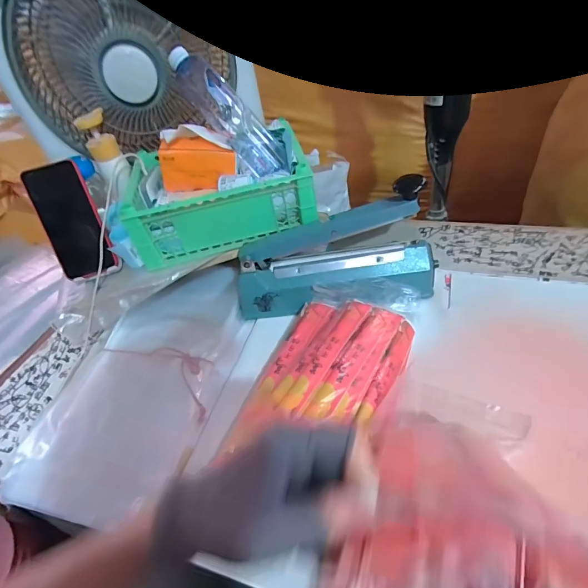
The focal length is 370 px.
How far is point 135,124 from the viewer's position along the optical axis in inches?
24.71

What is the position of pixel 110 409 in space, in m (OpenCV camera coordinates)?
(-0.257, 0.162, 0.522)

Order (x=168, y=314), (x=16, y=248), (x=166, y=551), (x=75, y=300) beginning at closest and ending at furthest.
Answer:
(x=166, y=551) < (x=75, y=300) < (x=168, y=314) < (x=16, y=248)

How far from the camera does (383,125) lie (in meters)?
0.917

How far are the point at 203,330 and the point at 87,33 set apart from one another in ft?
1.577

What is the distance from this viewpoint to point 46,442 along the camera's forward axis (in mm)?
504

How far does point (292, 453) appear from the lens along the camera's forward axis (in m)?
0.198

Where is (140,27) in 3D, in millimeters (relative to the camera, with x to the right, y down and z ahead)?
(-231, -402, 561)

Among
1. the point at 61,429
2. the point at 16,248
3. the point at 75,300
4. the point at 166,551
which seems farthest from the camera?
the point at 16,248

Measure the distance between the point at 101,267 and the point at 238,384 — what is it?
270 millimetres

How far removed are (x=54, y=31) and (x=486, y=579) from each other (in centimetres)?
85.9

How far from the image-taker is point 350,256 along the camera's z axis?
57.4 centimetres

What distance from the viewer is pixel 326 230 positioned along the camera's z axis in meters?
0.542

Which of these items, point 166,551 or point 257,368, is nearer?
point 166,551

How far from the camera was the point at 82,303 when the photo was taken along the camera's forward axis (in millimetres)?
565

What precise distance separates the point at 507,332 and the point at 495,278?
0.108m

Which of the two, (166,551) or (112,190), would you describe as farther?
(112,190)

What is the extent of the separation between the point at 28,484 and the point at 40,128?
540 millimetres

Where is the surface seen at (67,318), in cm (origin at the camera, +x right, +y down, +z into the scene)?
(-34.0, 3.7, 55.8)

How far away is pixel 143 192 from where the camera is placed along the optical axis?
1.958 ft

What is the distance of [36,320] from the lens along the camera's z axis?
860mm

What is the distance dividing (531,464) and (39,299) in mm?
975

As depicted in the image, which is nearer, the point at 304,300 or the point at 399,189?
the point at 399,189
